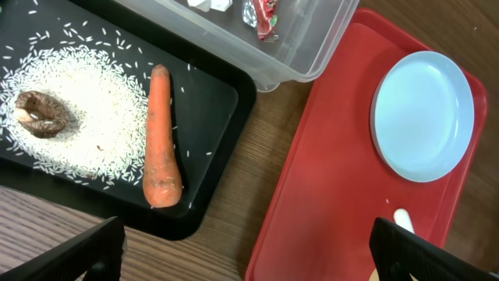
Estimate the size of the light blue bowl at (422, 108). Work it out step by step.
Physical size ≈ 18.0 cm
Edge pixels: (396, 171), (451, 60)
Apparent size = √((451 - 396)² + (171 - 60)²) = 124 px
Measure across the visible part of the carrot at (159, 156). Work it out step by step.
Physical size ≈ 13.7 cm
Edge pixels: (152, 72), (164, 206)
Apparent size = √((164 - 152)² + (206 - 72)²) = 135 px
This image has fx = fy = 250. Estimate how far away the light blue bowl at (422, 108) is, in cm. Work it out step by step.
Depth = focal length × physical size / apparent size = 250 × 18.0 / 124 = 36.3 cm
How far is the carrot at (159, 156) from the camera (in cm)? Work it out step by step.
Depth = focal length × physical size / apparent size = 250 × 13.7 / 135 = 25.4 cm
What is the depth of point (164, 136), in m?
0.256
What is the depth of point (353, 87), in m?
0.344
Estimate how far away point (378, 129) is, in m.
0.355
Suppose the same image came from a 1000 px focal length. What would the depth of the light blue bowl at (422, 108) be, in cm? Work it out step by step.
Depth = focal length × physical size / apparent size = 1000 × 18.0 / 124 = 145.2 cm
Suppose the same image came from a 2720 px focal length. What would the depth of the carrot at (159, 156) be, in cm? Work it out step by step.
Depth = focal length × physical size / apparent size = 2720 × 13.7 / 135 = 276.0 cm
